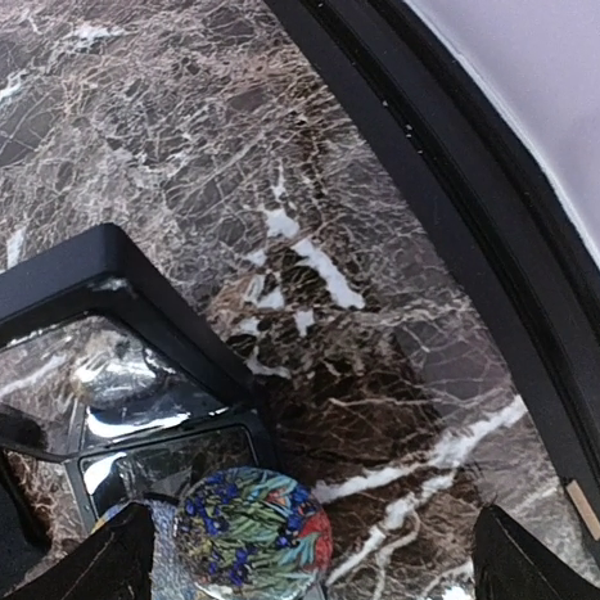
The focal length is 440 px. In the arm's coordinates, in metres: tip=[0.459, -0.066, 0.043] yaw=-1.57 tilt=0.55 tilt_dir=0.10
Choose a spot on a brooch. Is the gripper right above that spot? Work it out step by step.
Brooch: at (253, 533)
Where the gripper would land: (316, 513)
Error right in the image ≈ -0.017 m
Error up in the image ≈ -0.006 m
Image right, in the arm's axes = (cos(yaw), sin(yaw)) = (cos(-1.57), sin(-1.57)) = (0.001, -1.000)
Image up, in the arm's axes = (-sin(yaw), cos(yaw)) = (1.000, 0.001)
Move = error right * image right + error up * image up = -0.017 * (0.001, -1.000) + (-0.006) * (1.000, 0.001) = (-0.006, 0.017) m
New position = tip + move = (0.459, -0.066) + (-0.006, 0.017) = (0.453, -0.049) m
Distance to move = sqrt((-0.006)^2 + 0.017^2) = 0.018 m
Lined up (within 0.02 m)? 0.018 < 0.02, so yes
